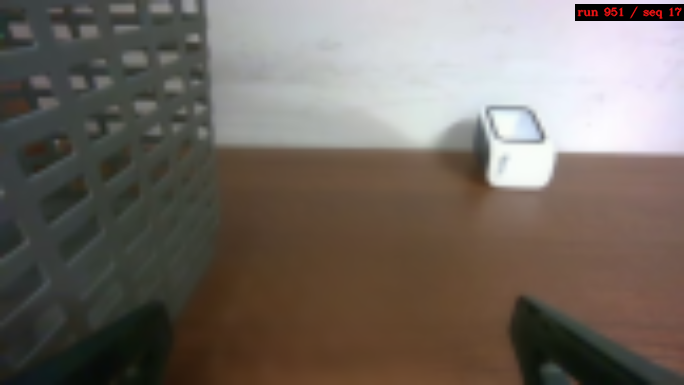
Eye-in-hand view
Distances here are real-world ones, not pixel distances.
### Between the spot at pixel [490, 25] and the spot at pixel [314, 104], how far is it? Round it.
Approximately 31 centimeters.

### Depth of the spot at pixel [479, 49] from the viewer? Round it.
55 centimeters or so.

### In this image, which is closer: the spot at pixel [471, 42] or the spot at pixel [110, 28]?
Should be the spot at pixel [110, 28].

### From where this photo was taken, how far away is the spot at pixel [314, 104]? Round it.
Approximately 61 centimeters.

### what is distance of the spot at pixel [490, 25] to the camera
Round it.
53 centimeters.

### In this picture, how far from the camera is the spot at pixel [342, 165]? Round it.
Roughly 57 centimeters.

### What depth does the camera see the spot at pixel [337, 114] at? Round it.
61 centimeters, roughly.

